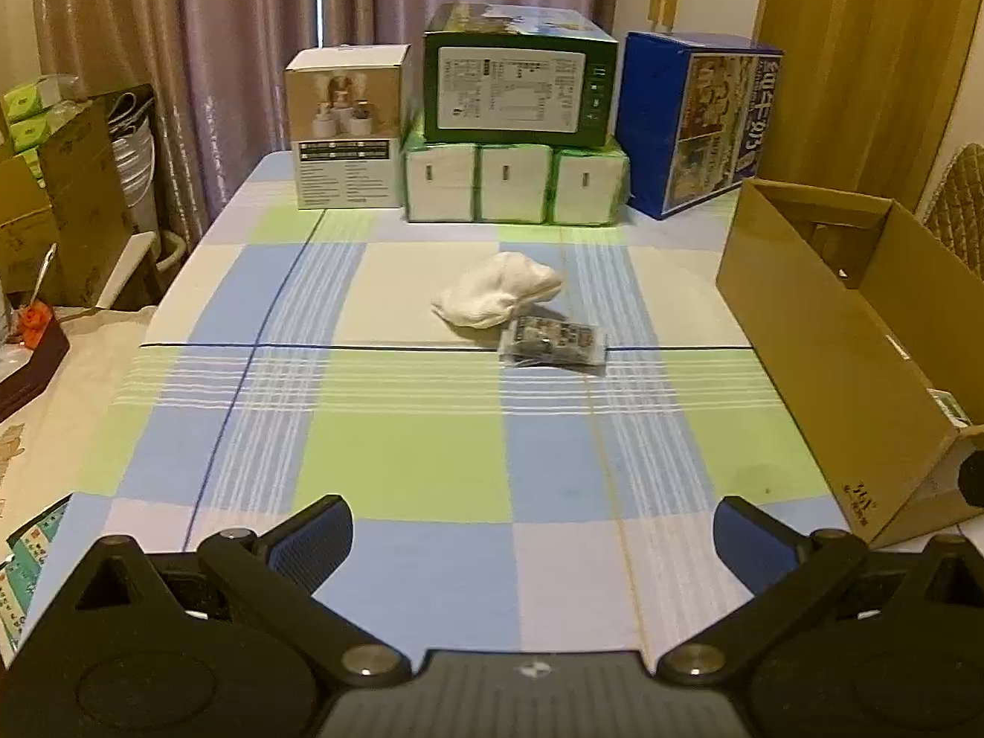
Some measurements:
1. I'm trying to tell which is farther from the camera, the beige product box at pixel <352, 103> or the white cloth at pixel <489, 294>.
The beige product box.
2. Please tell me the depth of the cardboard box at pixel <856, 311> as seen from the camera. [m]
~0.341 metres.
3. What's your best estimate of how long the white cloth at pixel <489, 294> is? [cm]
~9.8 centimetres.
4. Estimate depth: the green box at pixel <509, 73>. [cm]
~51.3 centimetres.
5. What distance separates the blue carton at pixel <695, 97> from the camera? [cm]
~57.8 centimetres.
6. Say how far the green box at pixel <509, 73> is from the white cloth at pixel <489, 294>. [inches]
~9.7 inches.
